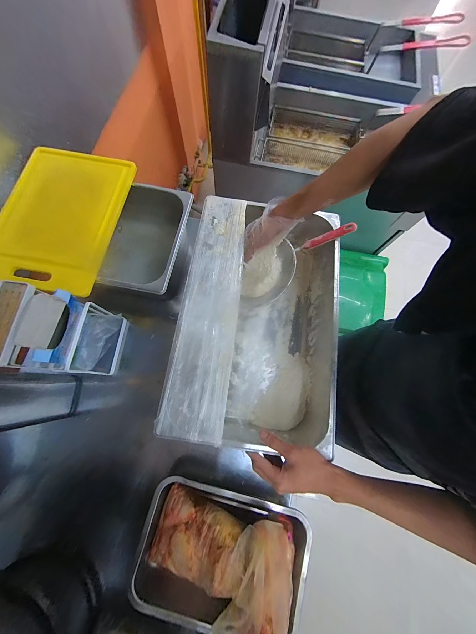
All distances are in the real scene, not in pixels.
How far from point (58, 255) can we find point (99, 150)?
1.264 meters

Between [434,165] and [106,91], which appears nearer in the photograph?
[434,165]

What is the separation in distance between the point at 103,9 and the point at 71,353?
1822mm

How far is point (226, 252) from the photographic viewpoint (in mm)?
492

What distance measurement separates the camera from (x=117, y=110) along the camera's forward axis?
1.186m

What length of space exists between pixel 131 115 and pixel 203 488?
1.685 meters

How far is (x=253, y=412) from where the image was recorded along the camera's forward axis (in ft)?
1.770

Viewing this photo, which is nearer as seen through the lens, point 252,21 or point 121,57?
point 252,21

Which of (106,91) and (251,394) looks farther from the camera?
(106,91)

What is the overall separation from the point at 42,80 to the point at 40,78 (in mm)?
11

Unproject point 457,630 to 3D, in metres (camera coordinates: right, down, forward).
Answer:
(0.399, 0.571, 0.410)

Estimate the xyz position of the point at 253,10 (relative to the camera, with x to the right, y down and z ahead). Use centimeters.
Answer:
(4.5, -91.5, 67.1)

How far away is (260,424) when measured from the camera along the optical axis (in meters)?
0.525

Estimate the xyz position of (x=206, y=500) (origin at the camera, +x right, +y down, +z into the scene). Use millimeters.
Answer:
(-65, 378, 463)

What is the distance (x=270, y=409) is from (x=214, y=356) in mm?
222

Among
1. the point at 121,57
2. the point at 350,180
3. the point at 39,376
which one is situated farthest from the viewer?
the point at 121,57

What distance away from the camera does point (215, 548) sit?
397 millimetres

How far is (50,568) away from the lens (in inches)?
18.10

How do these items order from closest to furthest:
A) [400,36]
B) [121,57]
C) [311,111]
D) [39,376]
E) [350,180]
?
[350,180] < [39,376] < [311,111] < [400,36] < [121,57]

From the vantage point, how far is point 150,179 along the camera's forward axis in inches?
55.89

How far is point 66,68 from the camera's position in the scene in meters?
1.283

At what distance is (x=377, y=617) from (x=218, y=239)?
0.781m

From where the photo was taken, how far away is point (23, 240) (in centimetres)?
48.5
